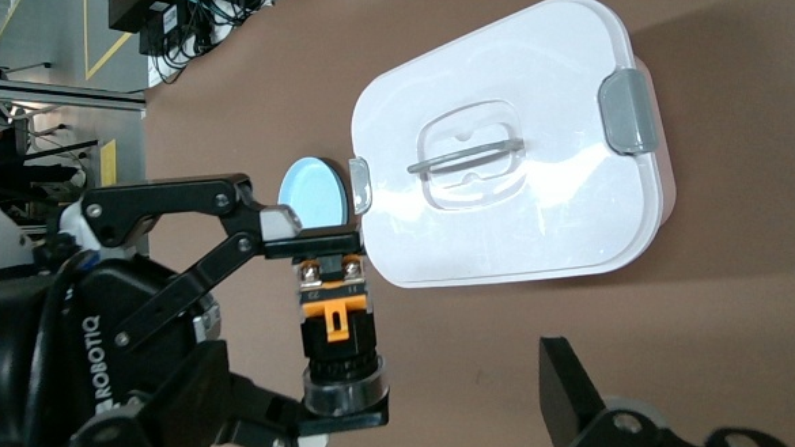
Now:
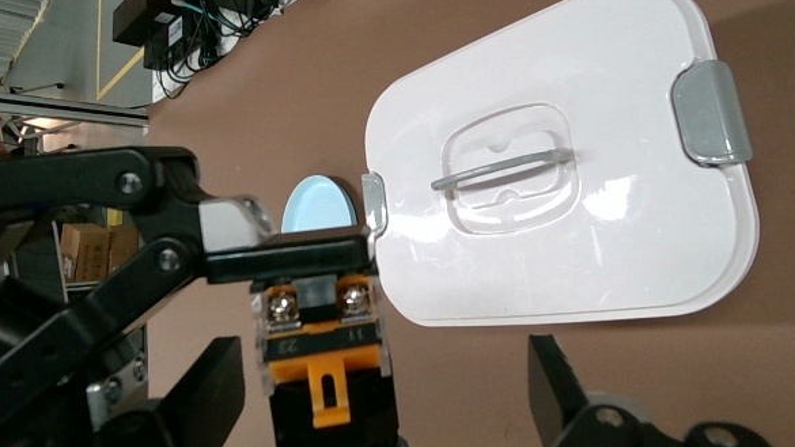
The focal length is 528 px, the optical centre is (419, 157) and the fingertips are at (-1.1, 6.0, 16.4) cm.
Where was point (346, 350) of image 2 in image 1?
[346, 298]
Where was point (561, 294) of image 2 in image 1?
[513, 258]
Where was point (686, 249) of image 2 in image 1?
[607, 220]
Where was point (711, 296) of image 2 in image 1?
[625, 258]
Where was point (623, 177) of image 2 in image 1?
[561, 162]
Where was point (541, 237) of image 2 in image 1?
[497, 212]
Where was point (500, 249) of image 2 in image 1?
[465, 222]
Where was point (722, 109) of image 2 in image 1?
[635, 108]
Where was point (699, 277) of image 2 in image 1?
[616, 243]
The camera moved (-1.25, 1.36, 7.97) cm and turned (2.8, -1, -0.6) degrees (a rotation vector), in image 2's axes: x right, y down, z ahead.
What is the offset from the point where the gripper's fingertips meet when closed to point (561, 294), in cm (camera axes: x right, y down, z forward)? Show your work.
In image 1: (513, 258)
Lens distortion: small
Corrected for the turn = (513, 258) rotated by (-2.8, 1, 0.6) degrees = (522, 286)
Disparity in x = 522 - 561 = -39 px
Pixels from centre = 522 - 419 = 103 px
Depth = (focal length * move right - pixels from centre * move ahead) / disparity = (528 * (-1.25) - 103 * 7.97) / (-39) = (-660 - 820.91) / (-39) = -1480.91 / (-39) = 38.0 cm
Right of the camera = (x - centre x) * depth / focal length = (561 - 419) * 38.0 / 528 = 10.2 cm
Down from the camera = (y - centre y) * depth / focal length = (294 - 157) * 38.0 / 528 = 9.9 cm
From the fingertips = (right, down, depth) - fingertips = (10.2, 9.9, 38.0) - (-1.1, 6.0, 16.4) = (11.3, 3.9, 21.6) cm
Between the fingers? no
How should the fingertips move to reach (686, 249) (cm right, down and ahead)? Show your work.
In image 1: (607, 220)
Lens distortion: small
Corrected for the turn = (607, 220) rotated by (-2.8, 1, 0.6) degrees = (618, 249)
Disparity in x = 618 - 686 = -68 px
Pixels from centre = 618 - 419 = 199 px
Depth = (focal length * move right - pixels from centre * move ahead) / disparity = (528 * (-1.25) - 199 * 7.97) / (-68) = (-660 - 1586.03) / (-68) = -2246.03 / (-68) = 33.0 cm
Right of the camera: about 16.9 cm
Down from the camera: about 5.8 cm
From the fingertips = (right, down, depth) - fingertips = (16.9, 5.8, 33.0) - (-1.1, 6.0, 16.4) = (18.0, -0.2, 16.6) cm
Between the fingers? no
